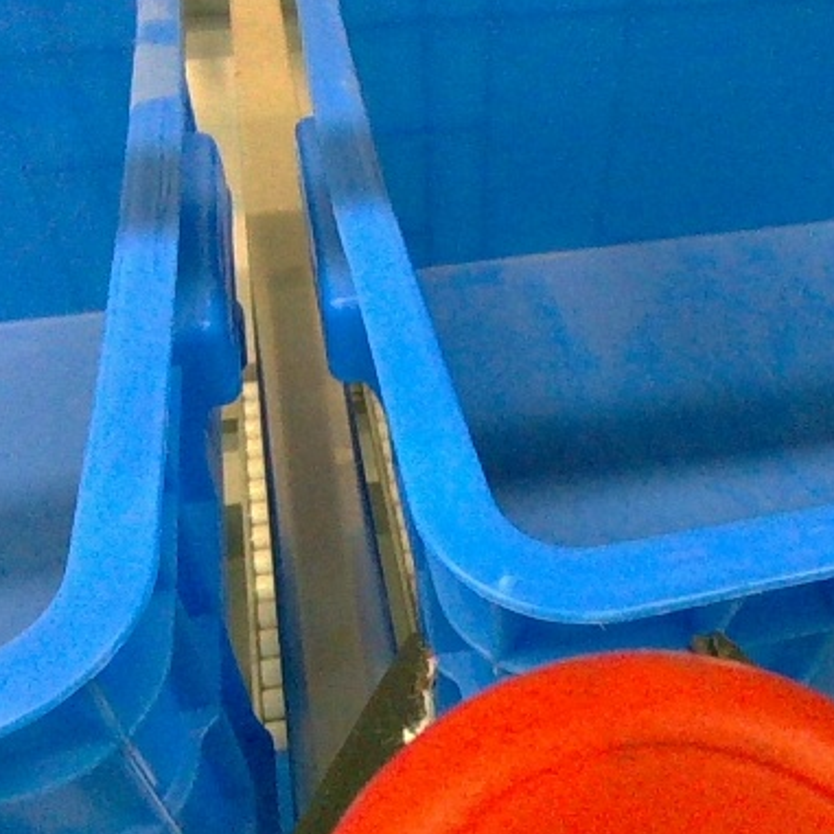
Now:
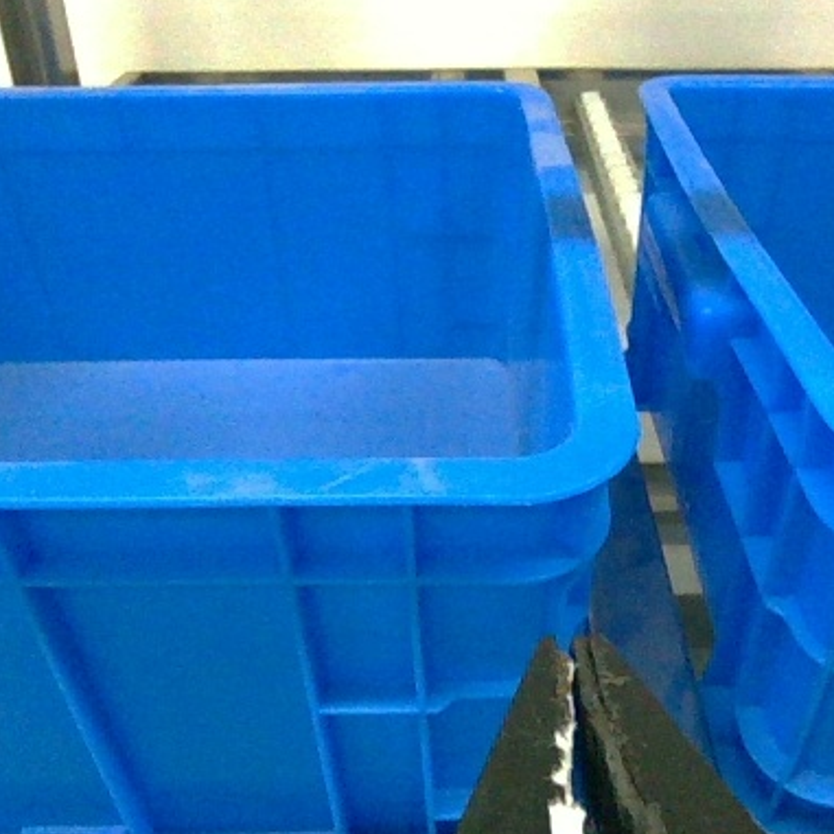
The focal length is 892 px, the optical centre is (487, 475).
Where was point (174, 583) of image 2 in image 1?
out of view
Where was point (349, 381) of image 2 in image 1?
[14, 352]
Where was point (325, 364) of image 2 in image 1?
out of view
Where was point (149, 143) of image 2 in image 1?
out of view
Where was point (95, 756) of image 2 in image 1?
out of view
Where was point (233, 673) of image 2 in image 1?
out of view
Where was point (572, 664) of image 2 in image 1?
on the gripper
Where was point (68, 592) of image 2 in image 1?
out of view
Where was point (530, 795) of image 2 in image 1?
on the gripper
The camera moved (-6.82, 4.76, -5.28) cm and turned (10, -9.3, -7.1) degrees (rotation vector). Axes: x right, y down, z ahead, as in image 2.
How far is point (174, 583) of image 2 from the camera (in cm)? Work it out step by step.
Match in image 1: out of view, so can't triangulate
Depth ≈ 19.9 cm
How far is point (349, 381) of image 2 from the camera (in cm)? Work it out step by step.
Match in image 1: (14, 352)
Lens distortion: small
With the camera's turn undone = (14, 352) rotated by (-10, 9.3, 7.1) degrees = (199, 467)
Parallax in x = 199 − 349 = -150 px
Pixels from centre = 199 − 487 = -288 px
Depth = (focal length × move right − pixels from centre × move ahead) / parallax = (892 × (-6.82) − (-288) × (-5.28)) / (-150) = (-6083.44 − 1520.64) / (-150) = -7604.08 / (-150) = 50.7 cm
